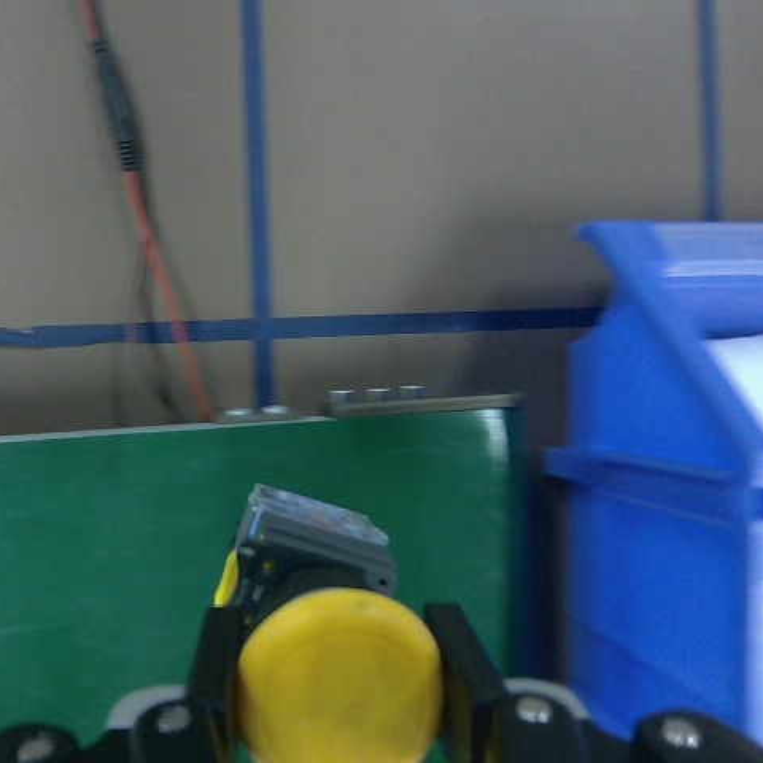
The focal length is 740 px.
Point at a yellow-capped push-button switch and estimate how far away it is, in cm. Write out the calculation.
Position in the image: (339, 671)
Opposite edges: (239, 675), (441, 675)
Size in pixels = 441 - 239 = 202 px
True size ≈ 3.6 cm
Depth = focal length · true size / size in pixels = 740 · 3.6 / 202 = 13.2 cm
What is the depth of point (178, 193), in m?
0.34
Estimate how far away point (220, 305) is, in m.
0.35
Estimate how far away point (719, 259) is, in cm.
31.1
